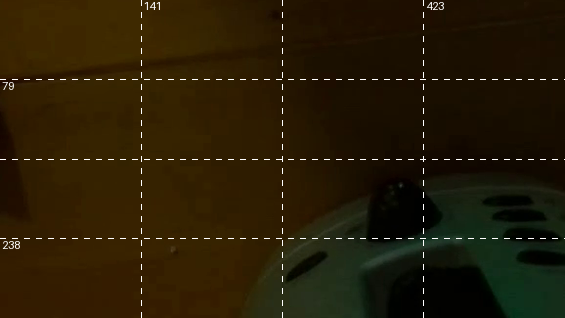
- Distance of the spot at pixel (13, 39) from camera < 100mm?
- nope
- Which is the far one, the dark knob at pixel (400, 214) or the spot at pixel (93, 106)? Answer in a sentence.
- Looking at the dark knob at pixel (400, 214) and the spot at pixel (93, 106), the one further back is the spot at pixel (93, 106).
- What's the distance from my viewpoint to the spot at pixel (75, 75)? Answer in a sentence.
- The depth at the spot at pixel (75, 75) is 292mm.
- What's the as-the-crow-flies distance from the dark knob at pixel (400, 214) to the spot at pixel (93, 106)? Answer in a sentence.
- The spot at pixel (93, 106) lies at a distance from the dark knob at pixel (400, 214) of about 139mm.
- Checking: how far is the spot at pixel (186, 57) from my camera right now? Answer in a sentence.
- The distance between the lens and the spot at pixel (186, 57) is 287mm.
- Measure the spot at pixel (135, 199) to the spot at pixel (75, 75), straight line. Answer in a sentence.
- The distance from the spot at pixel (135, 199) to the spot at pixel (75, 75) is 54mm.
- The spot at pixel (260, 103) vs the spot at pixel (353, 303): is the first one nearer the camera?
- nope
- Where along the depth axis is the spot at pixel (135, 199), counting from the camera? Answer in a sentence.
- The depth at the spot at pixel (135, 199) is 302mm.
